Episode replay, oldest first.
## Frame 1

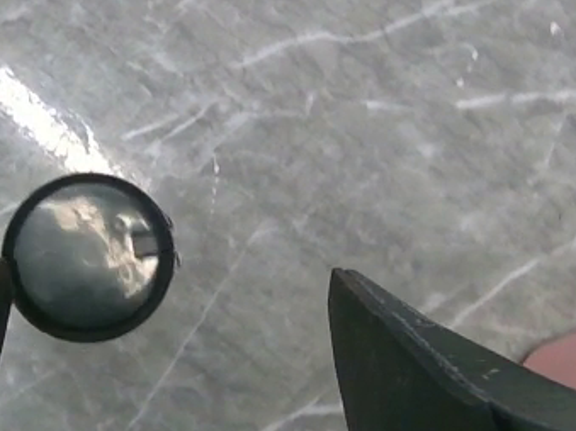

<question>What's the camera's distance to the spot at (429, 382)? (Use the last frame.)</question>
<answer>0.089 meters</answer>
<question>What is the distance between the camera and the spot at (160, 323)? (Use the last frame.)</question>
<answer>0.259 meters</answer>
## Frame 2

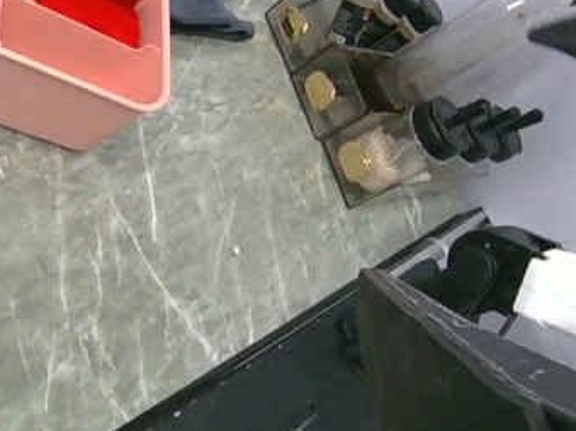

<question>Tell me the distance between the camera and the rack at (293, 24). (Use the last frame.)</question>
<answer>0.696 meters</answer>
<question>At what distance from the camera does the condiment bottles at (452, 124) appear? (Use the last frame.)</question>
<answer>0.675 meters</answer>
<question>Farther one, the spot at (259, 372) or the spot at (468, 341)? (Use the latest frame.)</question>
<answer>the spot at (259, 372)</answer>
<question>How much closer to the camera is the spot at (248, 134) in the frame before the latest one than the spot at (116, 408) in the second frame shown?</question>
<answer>0.142 meters</answer>
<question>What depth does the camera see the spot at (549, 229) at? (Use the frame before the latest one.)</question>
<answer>0.320 meters</answer>
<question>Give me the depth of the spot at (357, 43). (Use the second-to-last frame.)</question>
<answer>0.297 meters</answer>
